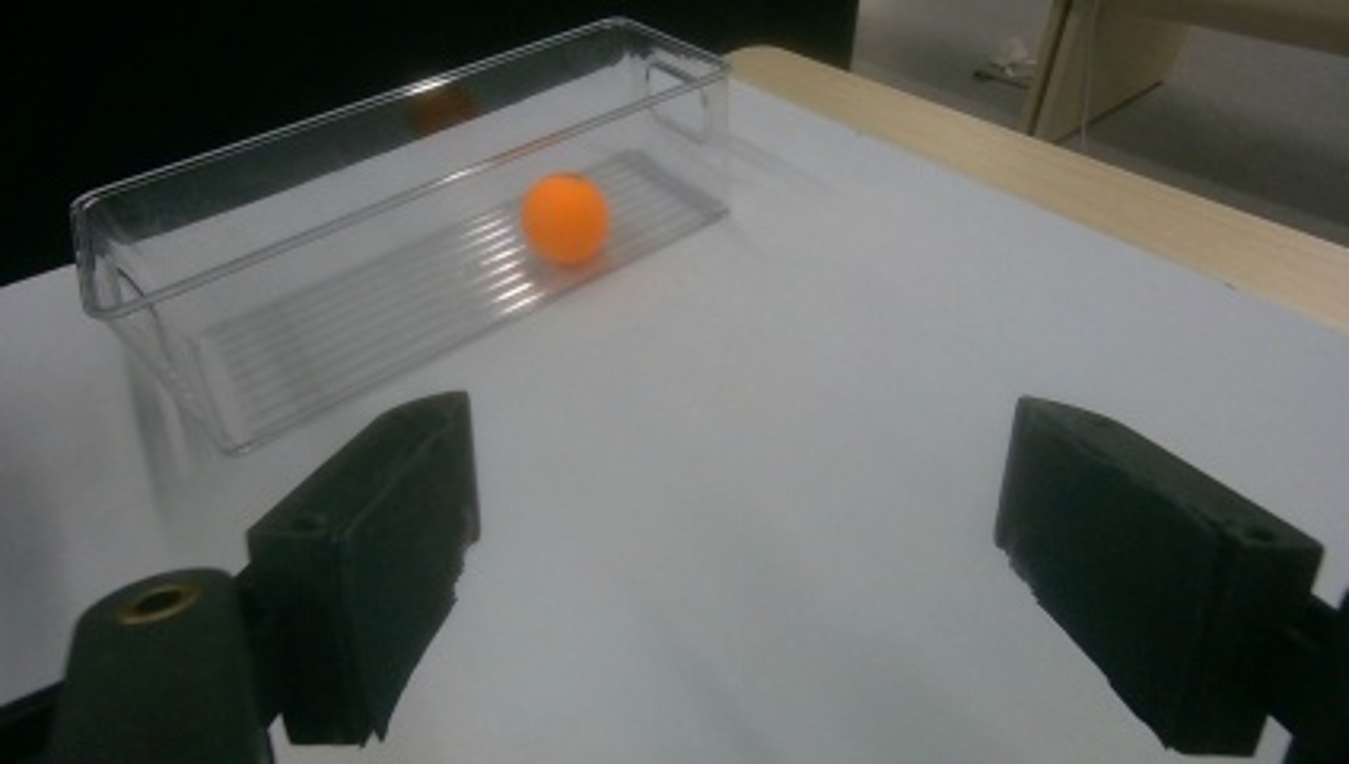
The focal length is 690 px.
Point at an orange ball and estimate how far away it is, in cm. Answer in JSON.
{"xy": [567, 218], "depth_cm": 29.4}
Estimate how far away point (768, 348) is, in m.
0.282
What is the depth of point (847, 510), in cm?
22.6
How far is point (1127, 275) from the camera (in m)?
0.295
